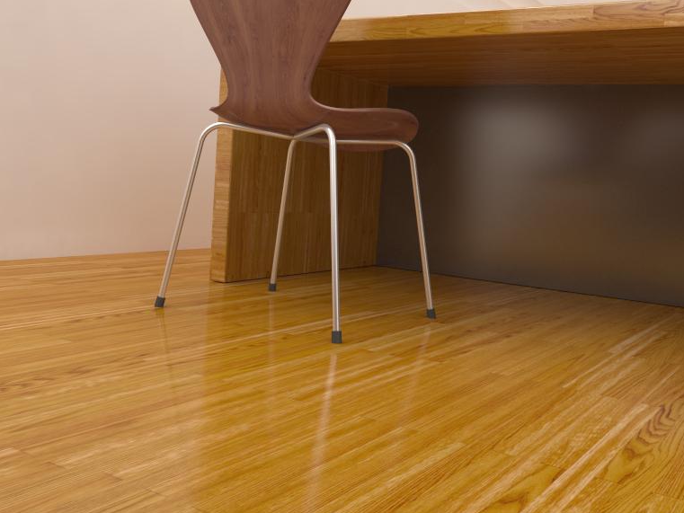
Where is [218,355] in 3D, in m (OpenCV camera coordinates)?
(-0.18, 0.15, 1.17)

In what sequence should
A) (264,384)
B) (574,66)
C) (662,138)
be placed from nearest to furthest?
(264,384)
(574,66)
(662,138)

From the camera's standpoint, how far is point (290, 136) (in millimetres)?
1505

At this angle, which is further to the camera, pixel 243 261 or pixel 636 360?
pixel 243 261

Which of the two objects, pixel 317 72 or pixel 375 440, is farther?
pixel 317 72

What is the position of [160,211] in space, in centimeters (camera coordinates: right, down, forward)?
(-57, -14, 249)

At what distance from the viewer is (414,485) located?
73 centimetres

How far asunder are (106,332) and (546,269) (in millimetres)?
1344

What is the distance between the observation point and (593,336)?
1.55 meters

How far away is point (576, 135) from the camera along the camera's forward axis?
2.16 m

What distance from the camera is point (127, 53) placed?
7.56 ft

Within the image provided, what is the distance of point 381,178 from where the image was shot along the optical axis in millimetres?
2483

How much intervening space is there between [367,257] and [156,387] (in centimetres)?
152

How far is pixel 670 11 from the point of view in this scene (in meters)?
1.35

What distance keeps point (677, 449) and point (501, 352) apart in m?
0.46

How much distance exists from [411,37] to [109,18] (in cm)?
105

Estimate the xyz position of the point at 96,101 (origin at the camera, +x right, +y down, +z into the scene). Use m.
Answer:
(-0.70, -0.44, 2.23)

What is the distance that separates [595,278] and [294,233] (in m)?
0.81

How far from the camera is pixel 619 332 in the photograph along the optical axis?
1.61 metres

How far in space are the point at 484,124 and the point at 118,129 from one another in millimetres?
1066

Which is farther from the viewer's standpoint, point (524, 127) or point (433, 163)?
point (433, 163)

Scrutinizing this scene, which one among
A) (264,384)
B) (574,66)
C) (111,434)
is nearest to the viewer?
(111,434)

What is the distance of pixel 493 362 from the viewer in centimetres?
126
